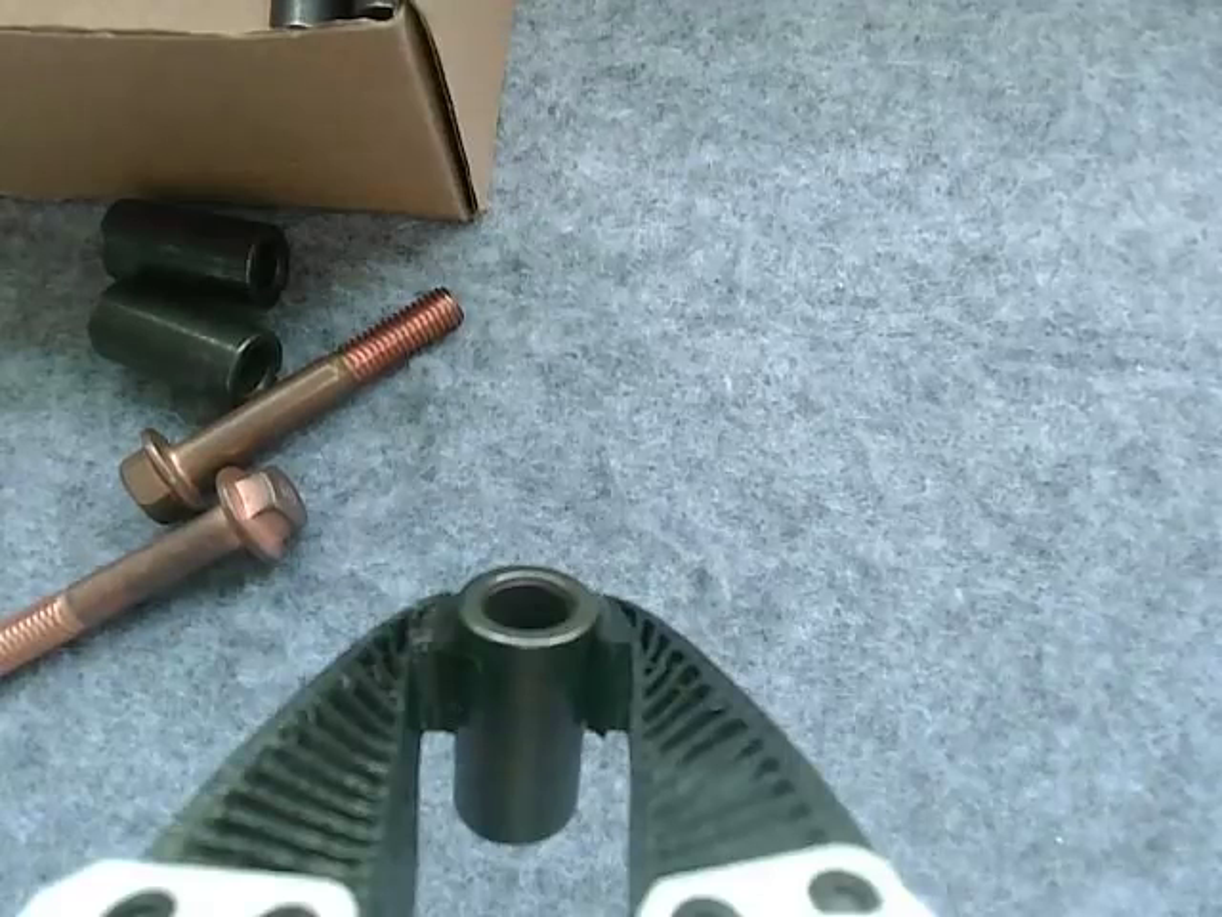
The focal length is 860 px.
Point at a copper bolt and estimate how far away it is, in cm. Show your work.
Pixel: (167, 478)
Endpoints: (128, 492), (426, 347)
Apparent span = √((426 − 128)² + (492 − 347)²) = 331 px
Physical span ≈ 6.4 cm
Depth = focal length × physical span ÷ apparent span = 860 × 6.4 ÷ 331 = 16.6 cm
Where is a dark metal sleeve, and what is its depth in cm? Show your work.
Pixel: (235, 256)
Endpoints: (188, 280), (202, 211)
Apparent span = √((202 − 188)² + (280 − 211)²) = 70 px
Physical span ≈ 1.5 cm
Depth = focal length × physical span ÷ apparent span = 860 × 1.5 ÷ 70 = 18.4 cm
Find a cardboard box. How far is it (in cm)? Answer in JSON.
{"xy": [180, 100], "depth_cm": 15.6}
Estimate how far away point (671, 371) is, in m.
0.185
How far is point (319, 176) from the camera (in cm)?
18.2
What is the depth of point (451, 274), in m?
0.194
